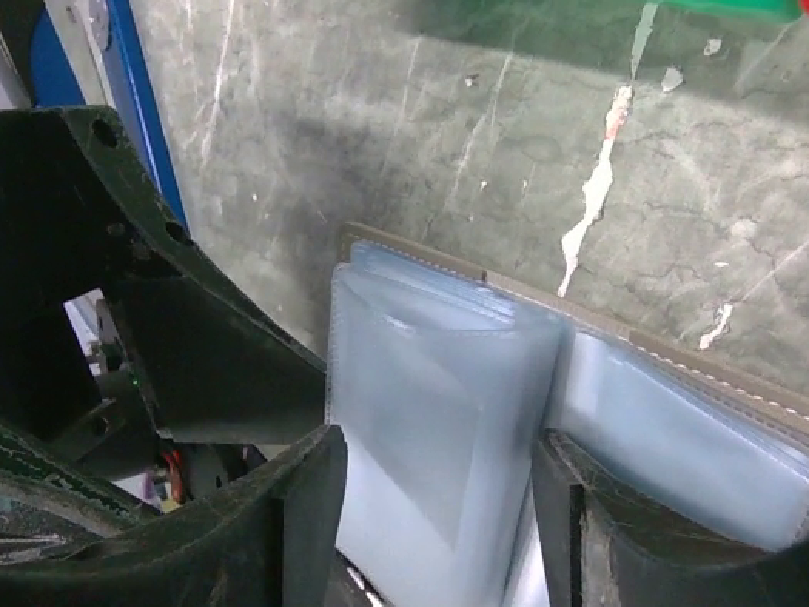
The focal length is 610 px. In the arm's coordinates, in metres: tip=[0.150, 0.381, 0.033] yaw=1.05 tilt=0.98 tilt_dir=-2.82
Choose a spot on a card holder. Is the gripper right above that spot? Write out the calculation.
Card holder: pixel (749, 478)
Spot straight below the gripper: (448, 433)
Offset right in the picture ≈ 0.065 m
Offset up in the picture ≈ 0.006 m (measured in the arm's xy plane; from this camera angle, the point appears below the landing spot)
Picture right, in the arm's axes = (cos(yaw), sin(yaw)) = (cos(1.05), sin(1.05)) = (0.498, 0.867)
Picture up, in the arm's axes = (-sin(yaw), cos(yaw)) = (-0.867, 0.498)
Move = offset right * picture right + offset up * picture up = 0.065 * (0.498, 0.867) + 0.006 * (-0.867, 0.498) = (0.027, 0.059) m
Goal = tip + move = (0.150, 0.381) + (0.027, 0.059) = (0.177, 0.440) m
Length of the move = sqrt(0.027^2 + 0.059^2) = 0.065 m
Lined up (within 0.02 m)? 0.065 >= 0.02, so no
